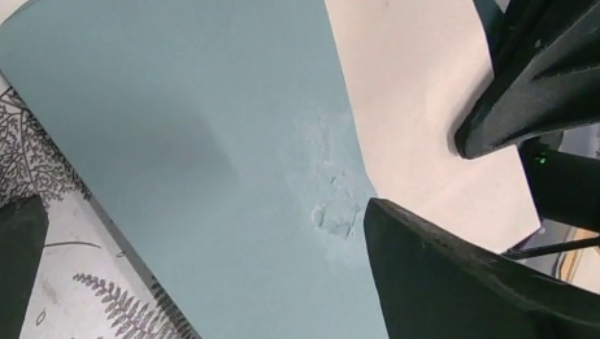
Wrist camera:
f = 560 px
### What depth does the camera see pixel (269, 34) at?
16.4 cm, roughly.

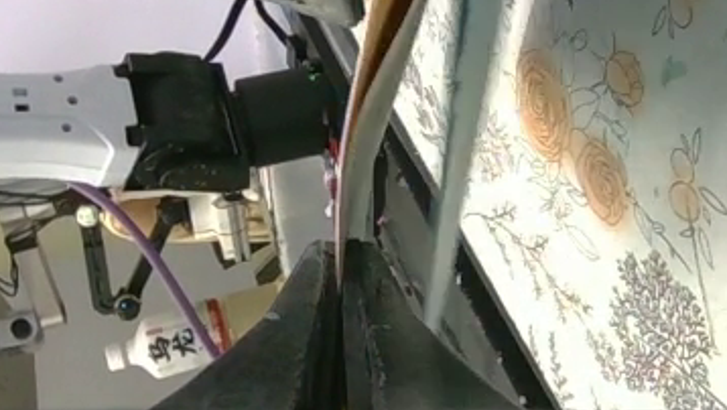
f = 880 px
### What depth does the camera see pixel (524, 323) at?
37.0 cm, roughly.

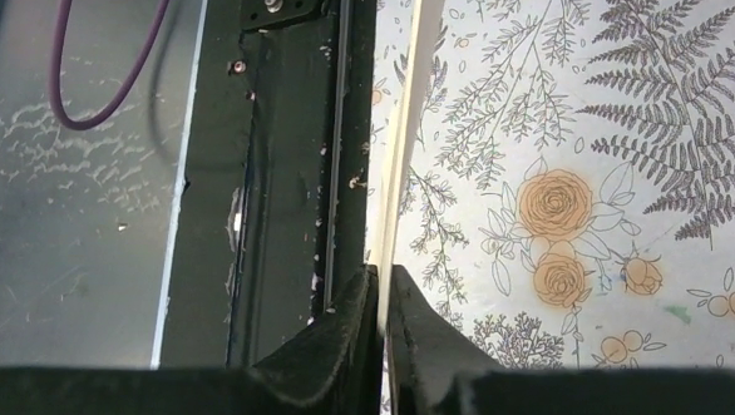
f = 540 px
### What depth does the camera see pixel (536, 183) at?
29.9 cm, roughly.

